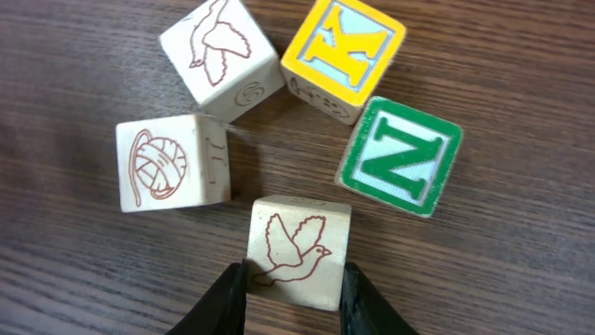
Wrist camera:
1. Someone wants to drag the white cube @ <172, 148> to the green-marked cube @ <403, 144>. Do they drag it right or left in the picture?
Right.
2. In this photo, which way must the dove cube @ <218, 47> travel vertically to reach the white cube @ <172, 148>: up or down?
Down.
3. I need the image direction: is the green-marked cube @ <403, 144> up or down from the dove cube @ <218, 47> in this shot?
Down.
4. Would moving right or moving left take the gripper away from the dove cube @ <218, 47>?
Right.
